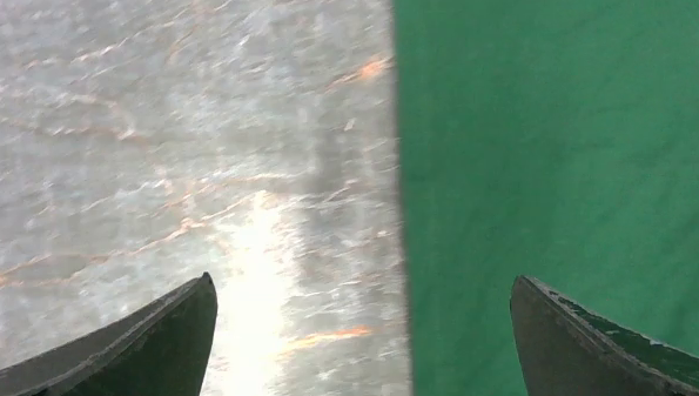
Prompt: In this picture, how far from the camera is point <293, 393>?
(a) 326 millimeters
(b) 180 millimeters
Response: (a)

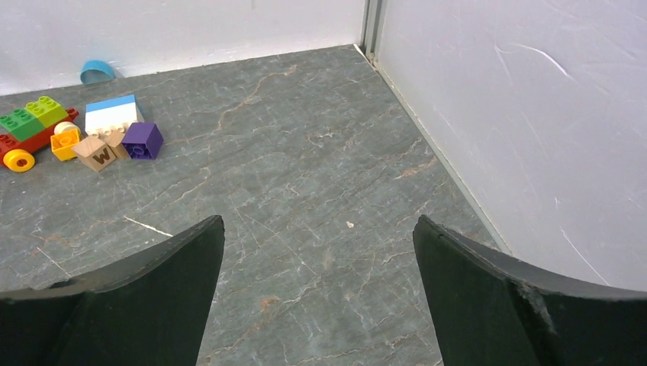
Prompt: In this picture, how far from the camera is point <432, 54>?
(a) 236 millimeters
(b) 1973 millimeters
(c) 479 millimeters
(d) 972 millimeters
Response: (c)

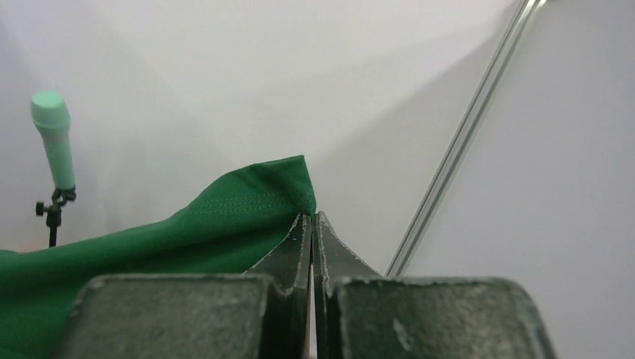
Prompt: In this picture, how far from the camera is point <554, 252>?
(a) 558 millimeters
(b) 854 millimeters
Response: (a)

